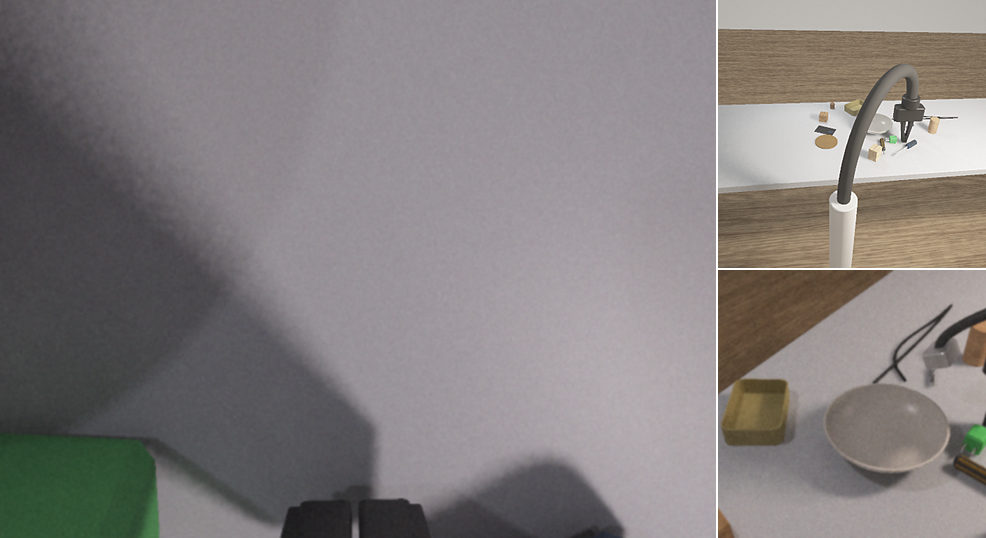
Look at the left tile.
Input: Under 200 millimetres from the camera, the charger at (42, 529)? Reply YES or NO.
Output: YES.
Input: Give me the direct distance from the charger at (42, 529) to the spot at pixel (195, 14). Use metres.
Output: They're about 0.065 metres apart.
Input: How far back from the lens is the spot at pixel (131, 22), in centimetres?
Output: Maybe 7.5 centimetres.
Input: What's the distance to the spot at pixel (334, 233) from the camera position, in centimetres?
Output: The spot at pixel (334, 233) sits about 8.7 centimetres away.
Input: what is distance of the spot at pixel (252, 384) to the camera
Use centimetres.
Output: Its depth is about 9.8 centimetres.
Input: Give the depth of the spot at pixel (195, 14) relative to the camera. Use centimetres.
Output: Somewhere near 7.5 centimetres.
